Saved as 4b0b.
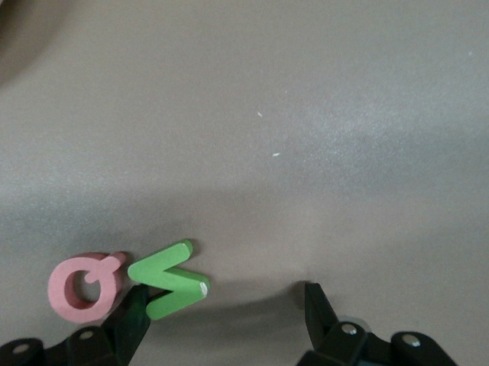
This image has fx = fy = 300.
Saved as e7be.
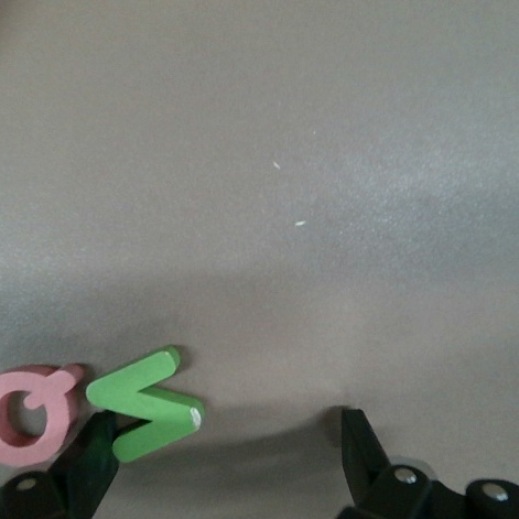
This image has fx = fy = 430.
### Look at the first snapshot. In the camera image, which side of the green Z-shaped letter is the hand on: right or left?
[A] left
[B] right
B

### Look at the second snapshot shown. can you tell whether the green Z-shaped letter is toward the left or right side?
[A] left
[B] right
A

